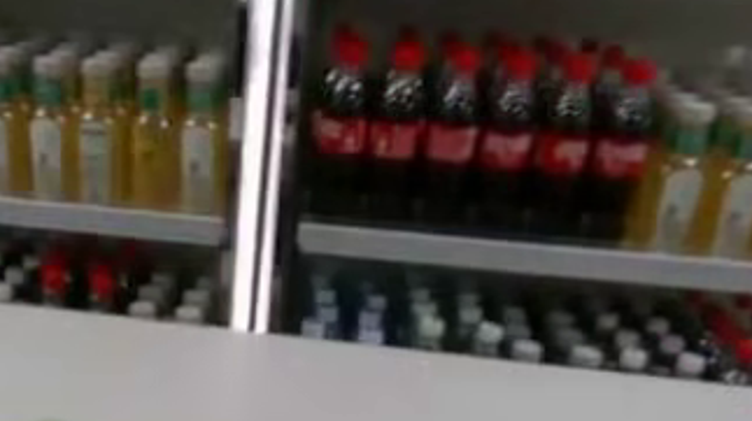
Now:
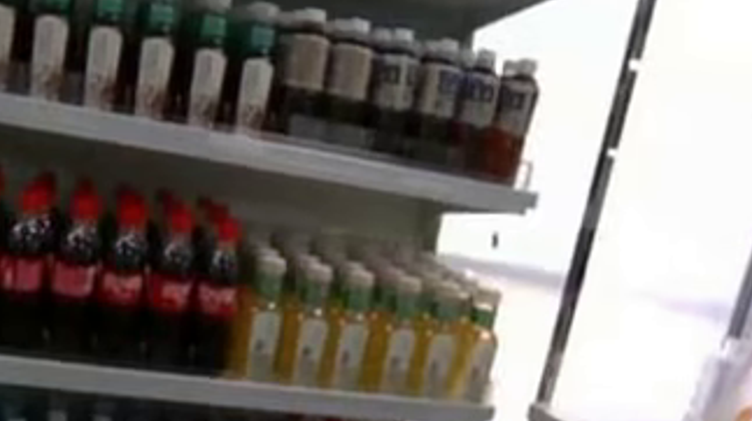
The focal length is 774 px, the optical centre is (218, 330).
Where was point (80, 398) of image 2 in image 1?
[446, 274]
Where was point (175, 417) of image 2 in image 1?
[543, 294]
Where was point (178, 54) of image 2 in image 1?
out of view
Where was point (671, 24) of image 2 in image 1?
out of view
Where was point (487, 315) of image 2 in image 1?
out of view
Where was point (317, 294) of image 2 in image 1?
out of view
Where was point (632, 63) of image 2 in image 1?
out of view
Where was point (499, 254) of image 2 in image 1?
out of view
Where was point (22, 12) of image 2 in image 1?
out of view
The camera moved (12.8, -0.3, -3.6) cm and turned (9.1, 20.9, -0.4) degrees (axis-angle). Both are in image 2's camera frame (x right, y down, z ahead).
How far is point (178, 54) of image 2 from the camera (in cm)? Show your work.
Match in image 1: out of view, so can't triangulate
Depth: about 112.3 cm
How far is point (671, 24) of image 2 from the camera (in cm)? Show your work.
Match in image 1: out of view, so can't triangulate
Depth: about 180.6 cm
